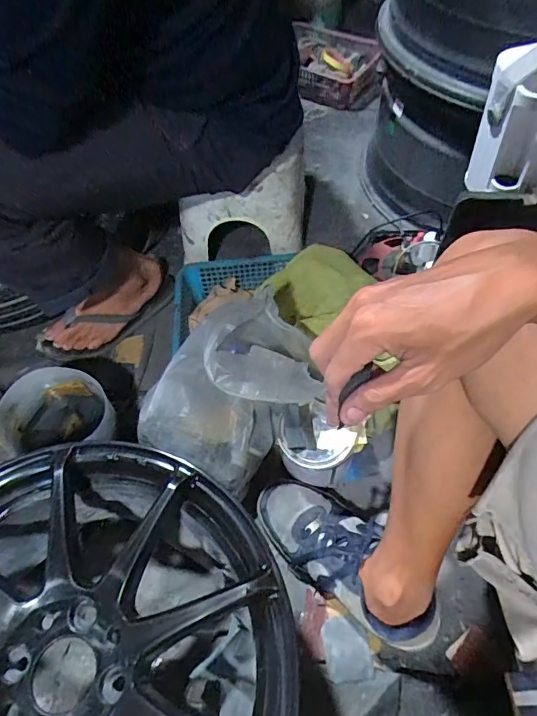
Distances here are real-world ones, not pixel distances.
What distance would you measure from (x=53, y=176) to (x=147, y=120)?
0.133m

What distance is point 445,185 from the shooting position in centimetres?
81.6

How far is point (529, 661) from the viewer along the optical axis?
1.329 feet

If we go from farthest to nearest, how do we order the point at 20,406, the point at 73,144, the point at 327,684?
the point at 20,406 → the point at 327,684 → the point at 73,144

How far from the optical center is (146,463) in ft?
1.703

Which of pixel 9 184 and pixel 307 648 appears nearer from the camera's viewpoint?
pixel 9 184

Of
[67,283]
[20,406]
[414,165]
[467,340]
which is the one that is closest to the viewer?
[467,340]

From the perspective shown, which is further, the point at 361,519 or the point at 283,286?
the point at 283,286

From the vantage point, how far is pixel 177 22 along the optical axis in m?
0.459

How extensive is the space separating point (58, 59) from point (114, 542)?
586 mm

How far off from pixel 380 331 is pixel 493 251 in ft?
0.273

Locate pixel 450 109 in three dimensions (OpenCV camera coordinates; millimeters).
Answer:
(283, -386, 706)

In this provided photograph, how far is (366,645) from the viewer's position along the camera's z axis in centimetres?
57.5

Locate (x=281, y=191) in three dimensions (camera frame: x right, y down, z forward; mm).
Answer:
(21, -276, 756)

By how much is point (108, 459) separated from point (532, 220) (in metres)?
0.532

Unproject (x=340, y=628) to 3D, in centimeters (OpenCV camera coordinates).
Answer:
(9.3, 34.6, 58.2)

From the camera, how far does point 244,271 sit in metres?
0.808

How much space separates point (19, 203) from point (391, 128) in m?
0.709

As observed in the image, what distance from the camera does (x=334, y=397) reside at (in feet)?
1.051

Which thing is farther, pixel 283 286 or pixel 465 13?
pixel 283 286

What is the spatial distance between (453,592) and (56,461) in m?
0.529

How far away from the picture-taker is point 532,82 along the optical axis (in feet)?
1.520

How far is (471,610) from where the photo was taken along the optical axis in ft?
1.944
